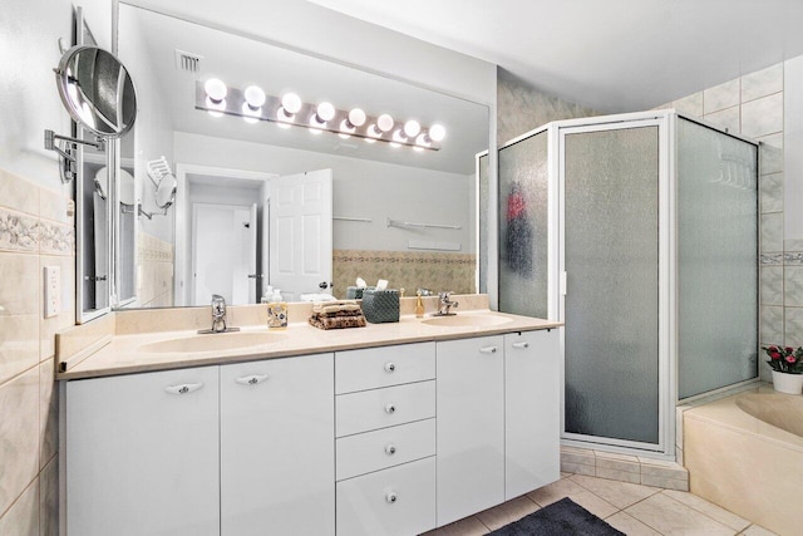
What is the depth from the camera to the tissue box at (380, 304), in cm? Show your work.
Edges: (360, 305), (400, 305)
Real size across the view ≈ 19.1 cm
Size in the image = 400 − 360 = 40 px
Focal length ≈ 360 px
Distance from the camera = focal length × real size / size in the image = 360 × 19.1 / 40 = 171.9 cm
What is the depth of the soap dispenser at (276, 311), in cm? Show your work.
Edges: (277, 288), (277, 328)
Real size across the view ≈ 17.4 cm
Size in the image = 328 − 288 = 40 px
Distance from the camera = focal length × real size / size in the image = 360 × 17.4 / 40 = 156.6 cm
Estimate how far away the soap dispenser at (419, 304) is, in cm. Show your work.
Edges: (420, 290), (419, 318)
Real size across the view ≈ 15.7 cm
Size in the image = √((420 − 419)² + (318 − 290)²) = 28 px
Distance from the camera = focal length × real size / size in the image = 360 × 15.7 / 28 = 201.9 cm
